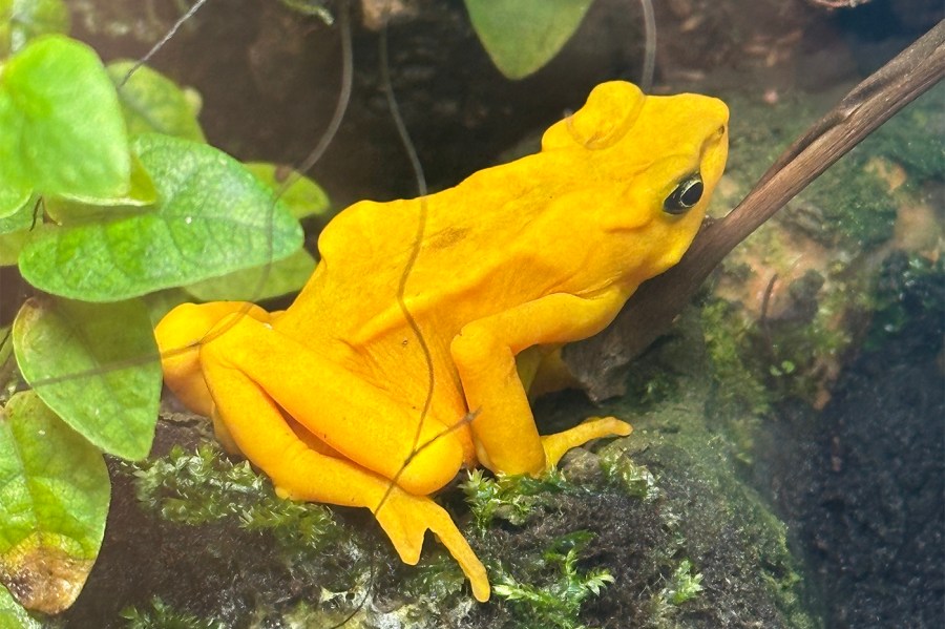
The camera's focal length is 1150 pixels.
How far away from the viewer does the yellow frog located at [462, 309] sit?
approximately 4.5 in
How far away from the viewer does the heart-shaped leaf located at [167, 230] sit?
approximately 3.6 in
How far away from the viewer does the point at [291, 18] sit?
approximately 5.1 in
